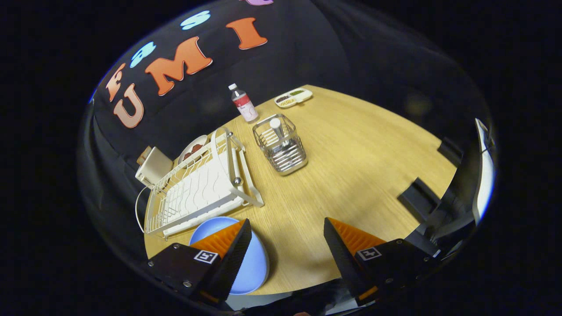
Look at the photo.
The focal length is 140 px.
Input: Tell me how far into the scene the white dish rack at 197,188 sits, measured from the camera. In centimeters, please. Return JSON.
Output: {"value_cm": 36.8}
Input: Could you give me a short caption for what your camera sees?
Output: A gripper with orange-lined fingers reaches over a table holding a bottle, a wire basket and a dish rack, with colourful letters on a black backdrop.
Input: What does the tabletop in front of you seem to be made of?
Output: It seems to be made of light-coloured wood.
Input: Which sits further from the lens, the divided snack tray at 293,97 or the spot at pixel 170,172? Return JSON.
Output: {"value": "divided snack tray at 293,97"}
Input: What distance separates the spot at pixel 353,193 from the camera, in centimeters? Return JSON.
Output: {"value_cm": 20.5}
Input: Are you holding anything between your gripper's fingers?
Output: No, they're open and empty.
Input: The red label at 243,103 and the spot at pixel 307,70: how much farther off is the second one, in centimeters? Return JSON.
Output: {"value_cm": 19.1}
